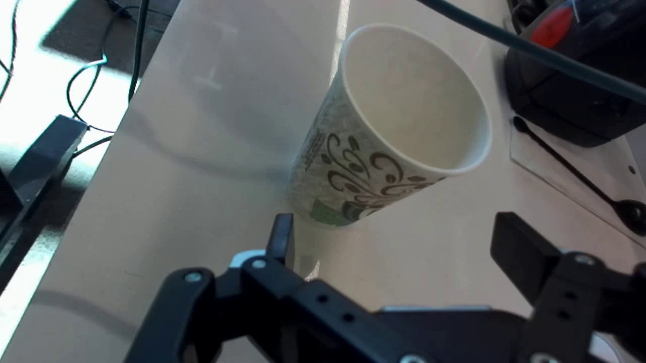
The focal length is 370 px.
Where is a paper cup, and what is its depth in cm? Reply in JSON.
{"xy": [348, 176], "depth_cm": 18.7}
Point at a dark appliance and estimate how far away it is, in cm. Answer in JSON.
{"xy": [570, 90], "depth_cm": 39.0}
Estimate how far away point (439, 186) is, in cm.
32.5
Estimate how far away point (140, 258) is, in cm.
20.2
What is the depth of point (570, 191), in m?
0.407
